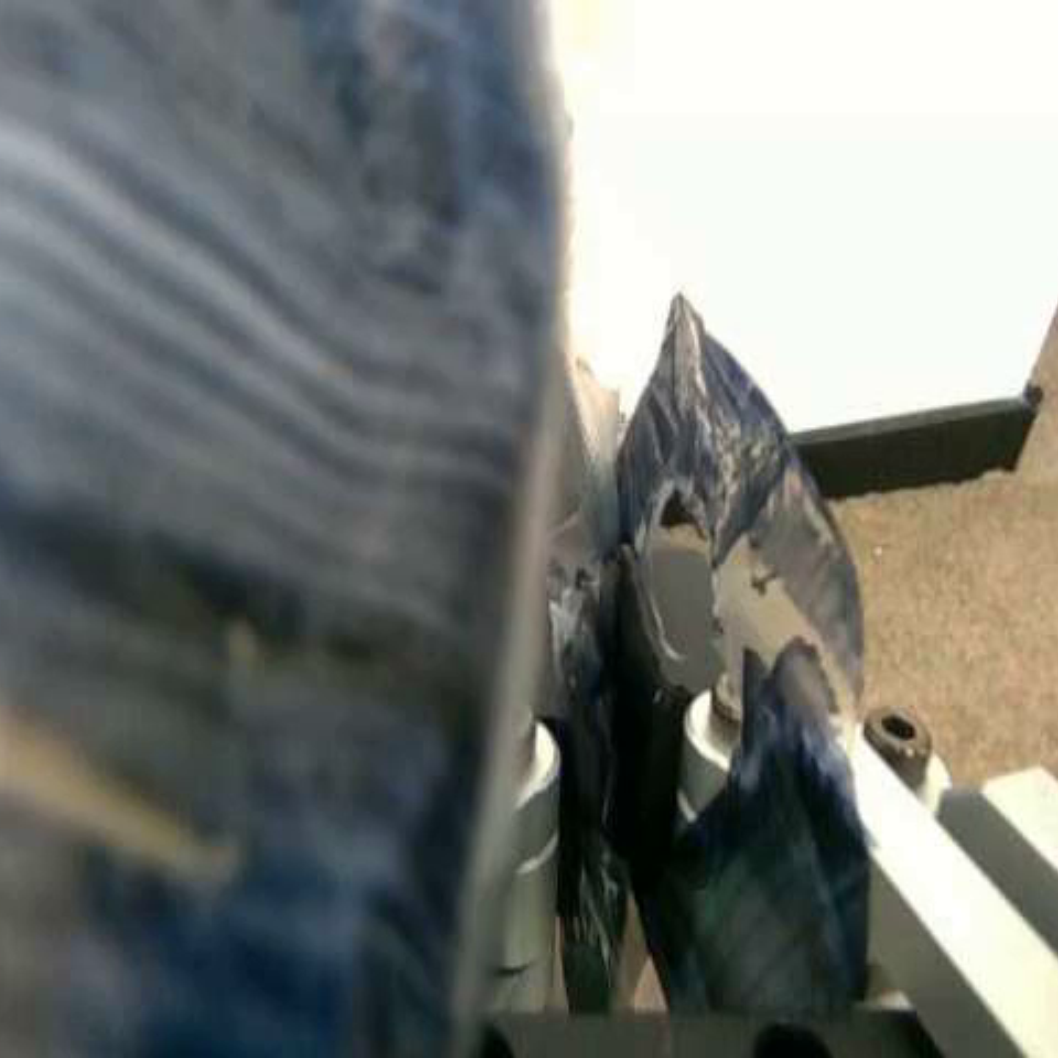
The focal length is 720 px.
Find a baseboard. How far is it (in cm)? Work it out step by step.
Pixel: (962, 441)
Opposite edges: (917, 414), (930, 483)
Size in pixels = √((930 − 917)² + (483 − 414)²) = 70 px
Real size ≈ 4.9 cm
Depth = focal length × real size ÷ size in pixels = 720 × 4.9 ÷ 70 = 50.4 cm
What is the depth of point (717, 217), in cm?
42.5
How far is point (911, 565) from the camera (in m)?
0.506
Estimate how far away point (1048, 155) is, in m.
0.429
